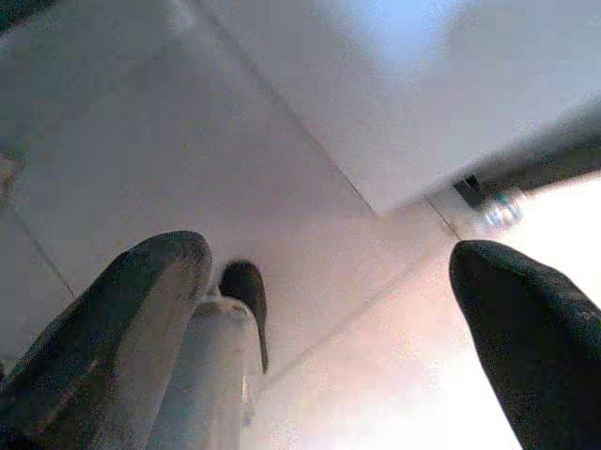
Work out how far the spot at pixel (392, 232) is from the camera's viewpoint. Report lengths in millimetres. 615mm
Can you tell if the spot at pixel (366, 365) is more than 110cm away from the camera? no
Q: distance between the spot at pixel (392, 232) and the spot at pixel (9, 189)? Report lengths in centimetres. 65.7cm
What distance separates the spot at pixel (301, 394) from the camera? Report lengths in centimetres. 59.4cm
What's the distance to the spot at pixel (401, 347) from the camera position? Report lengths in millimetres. 597mm
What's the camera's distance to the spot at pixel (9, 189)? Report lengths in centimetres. 65.2cm
